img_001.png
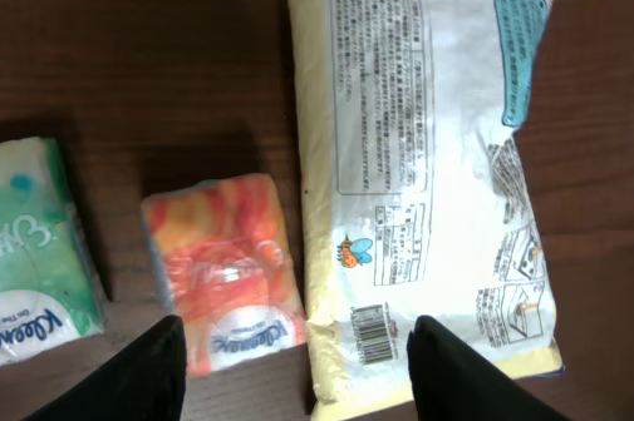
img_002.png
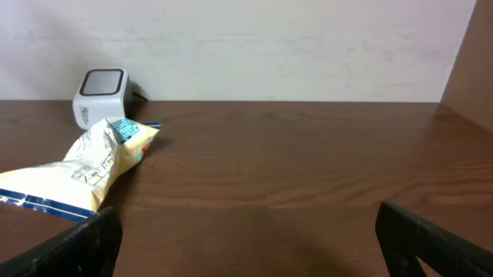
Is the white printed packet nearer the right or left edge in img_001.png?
right

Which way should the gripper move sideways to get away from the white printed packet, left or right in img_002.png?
right

